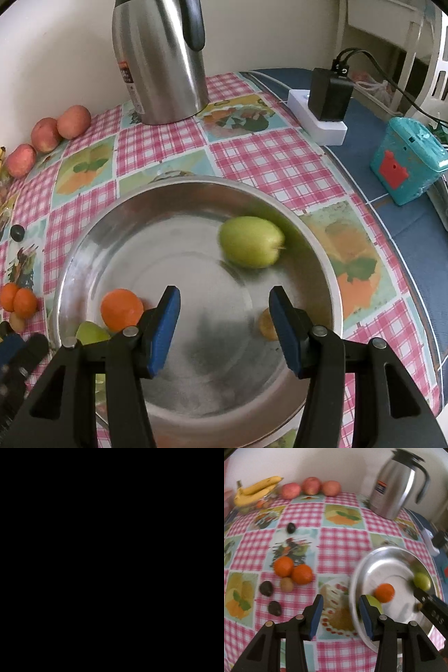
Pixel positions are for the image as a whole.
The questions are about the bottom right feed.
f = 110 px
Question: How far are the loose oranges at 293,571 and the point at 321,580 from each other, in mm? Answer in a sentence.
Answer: The actual distance between the loose oranges at 293,571 and the point at 321,580 is close to 56 millimeters.

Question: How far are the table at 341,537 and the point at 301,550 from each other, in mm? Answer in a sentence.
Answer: The actual distance between the table at 341,537 and the point at 301,550 is close to 99 millimeters.

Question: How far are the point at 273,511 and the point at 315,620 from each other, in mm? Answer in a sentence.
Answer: The actual distance between the point at 273,511 and the point at 315,620 is close to 354 millimeters.

